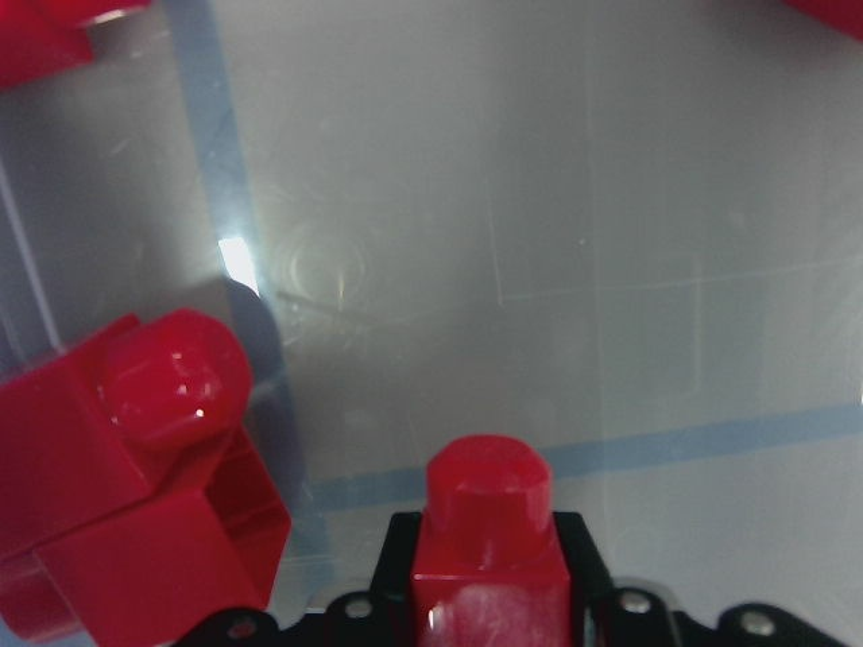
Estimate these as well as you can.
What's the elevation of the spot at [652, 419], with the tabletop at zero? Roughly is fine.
~0 inches.
